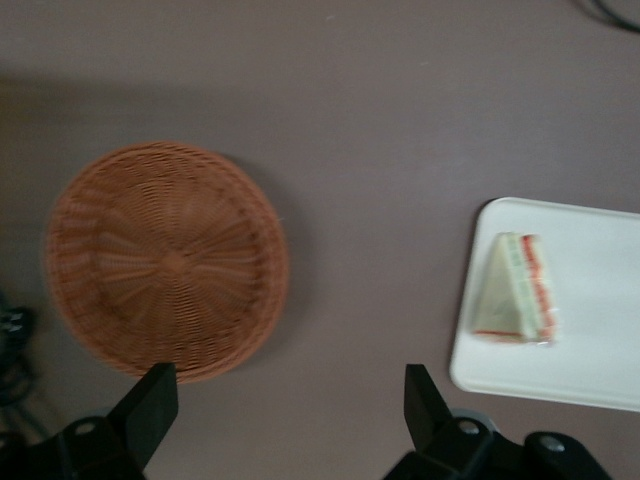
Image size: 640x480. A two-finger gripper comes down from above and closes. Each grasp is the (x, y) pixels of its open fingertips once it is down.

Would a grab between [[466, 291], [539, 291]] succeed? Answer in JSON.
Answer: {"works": false, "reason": "slips"}

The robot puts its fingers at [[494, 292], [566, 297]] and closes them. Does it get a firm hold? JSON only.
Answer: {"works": true}

